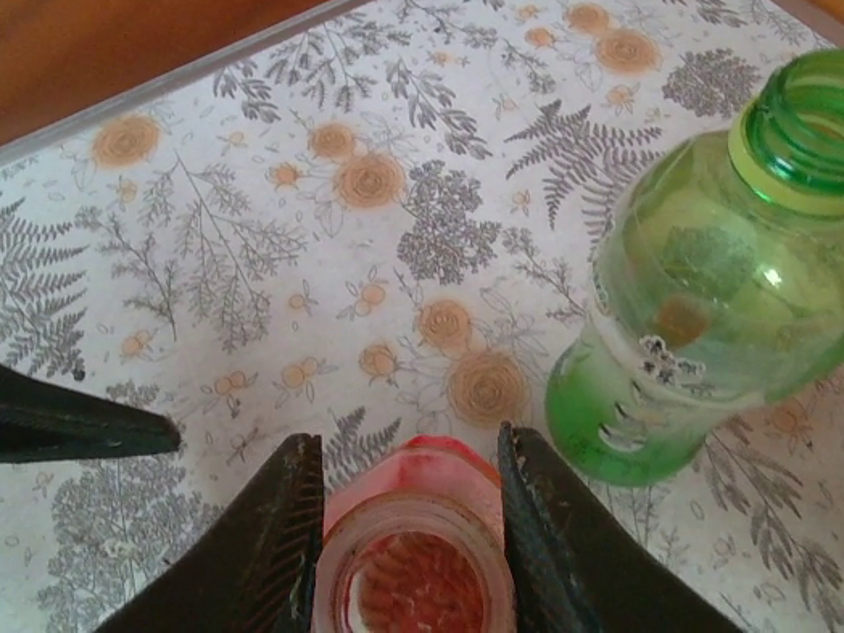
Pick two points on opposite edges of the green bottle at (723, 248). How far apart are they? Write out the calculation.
Actual span ≈ 6.3 cm
Opposite edges: (657, 164), (822, 374)
Apparent span = √((822 − 657)² + (374 − 164)²) = 267 px
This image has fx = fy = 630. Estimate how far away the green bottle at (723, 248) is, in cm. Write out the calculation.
Depth = focal length × actual span ÷ apparent span = 630 × 6.3 ÷ 267 = 14.9 cm
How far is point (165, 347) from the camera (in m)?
0.34
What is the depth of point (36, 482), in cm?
31.2
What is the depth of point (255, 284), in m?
0.36
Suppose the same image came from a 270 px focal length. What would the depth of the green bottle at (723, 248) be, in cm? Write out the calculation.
Depth = focal length × actual span ÷ apparent span = 270 × 6.3 ÷ 267 = 6.4 cm
